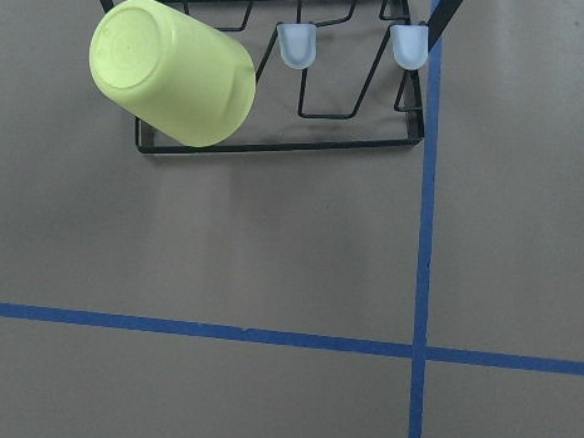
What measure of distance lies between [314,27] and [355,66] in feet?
0.563

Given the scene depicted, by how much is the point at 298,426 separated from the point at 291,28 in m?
0.284

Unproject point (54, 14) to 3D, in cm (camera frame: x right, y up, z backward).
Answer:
(-19.7, 17.0, -47.4)

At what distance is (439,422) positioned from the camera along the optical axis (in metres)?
0.444

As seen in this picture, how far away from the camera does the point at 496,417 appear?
448mm

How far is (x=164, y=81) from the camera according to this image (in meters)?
0.302

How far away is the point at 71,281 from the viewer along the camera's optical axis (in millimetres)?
440

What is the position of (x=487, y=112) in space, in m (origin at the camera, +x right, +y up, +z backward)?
(0.160, 0.087, -0.488)

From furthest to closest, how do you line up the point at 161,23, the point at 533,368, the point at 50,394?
the point at 533,368 > the point at 50,394 > the point at 161,23

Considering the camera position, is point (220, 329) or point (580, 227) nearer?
point (220, 329)

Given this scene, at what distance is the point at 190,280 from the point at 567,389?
11.72 inches

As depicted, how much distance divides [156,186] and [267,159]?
0.091 metres

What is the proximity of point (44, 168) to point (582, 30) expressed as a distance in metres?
0.459

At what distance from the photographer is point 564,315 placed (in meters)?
0.464

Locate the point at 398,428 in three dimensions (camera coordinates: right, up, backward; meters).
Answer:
(0.079, -0.156, -0.441)

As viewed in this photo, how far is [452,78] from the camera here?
19.30 inches

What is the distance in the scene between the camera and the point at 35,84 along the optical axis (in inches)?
18.23

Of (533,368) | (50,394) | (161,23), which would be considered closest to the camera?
(161,23)

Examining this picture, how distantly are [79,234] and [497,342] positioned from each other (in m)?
0.333

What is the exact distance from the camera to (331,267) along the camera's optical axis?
457mm

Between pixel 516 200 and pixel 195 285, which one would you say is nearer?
pixel 195 285

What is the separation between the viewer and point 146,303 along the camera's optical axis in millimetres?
442

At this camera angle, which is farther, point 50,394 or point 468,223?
point 468,223
